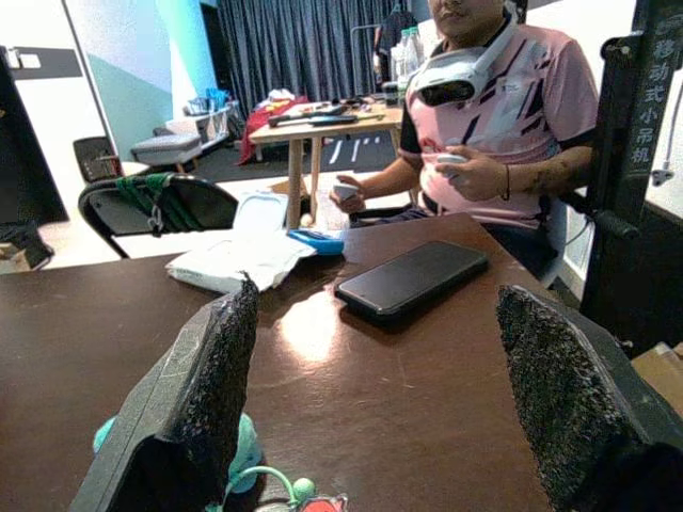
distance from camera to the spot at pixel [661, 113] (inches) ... 27
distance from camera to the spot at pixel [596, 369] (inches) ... 3
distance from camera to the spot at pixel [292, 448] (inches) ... 10
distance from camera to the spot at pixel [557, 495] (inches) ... 3
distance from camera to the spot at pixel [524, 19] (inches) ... 41
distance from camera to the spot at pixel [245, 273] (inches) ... 17
